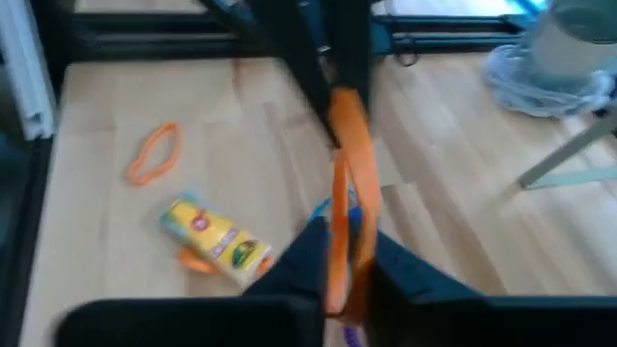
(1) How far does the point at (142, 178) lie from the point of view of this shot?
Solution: 30.9 centimeters.
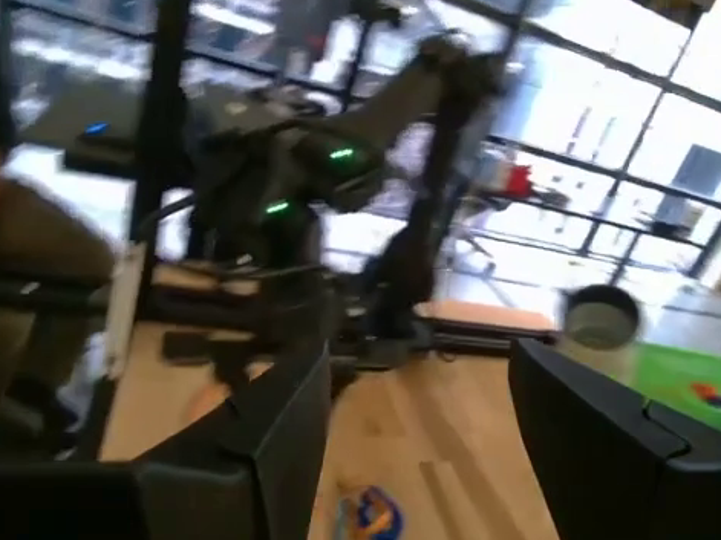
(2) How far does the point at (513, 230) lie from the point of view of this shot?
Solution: 376.3 centimeters.
